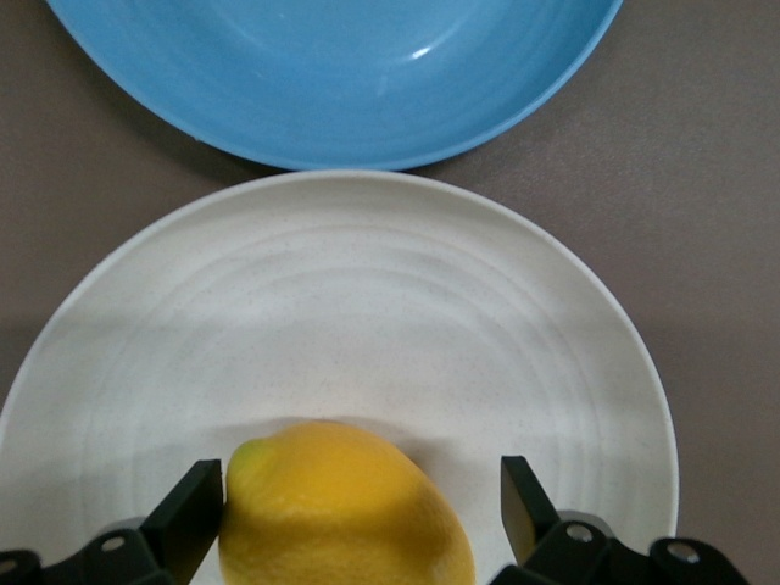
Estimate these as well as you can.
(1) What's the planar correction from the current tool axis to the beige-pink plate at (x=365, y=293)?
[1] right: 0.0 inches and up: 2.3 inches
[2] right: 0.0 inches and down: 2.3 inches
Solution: 1
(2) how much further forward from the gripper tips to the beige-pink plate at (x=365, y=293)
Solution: 0.5 inches
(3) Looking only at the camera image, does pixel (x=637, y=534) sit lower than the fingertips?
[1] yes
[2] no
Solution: 1
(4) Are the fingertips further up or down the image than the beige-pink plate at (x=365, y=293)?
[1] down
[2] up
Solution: 1
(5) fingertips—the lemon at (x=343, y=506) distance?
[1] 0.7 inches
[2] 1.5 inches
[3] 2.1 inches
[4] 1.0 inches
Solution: 2
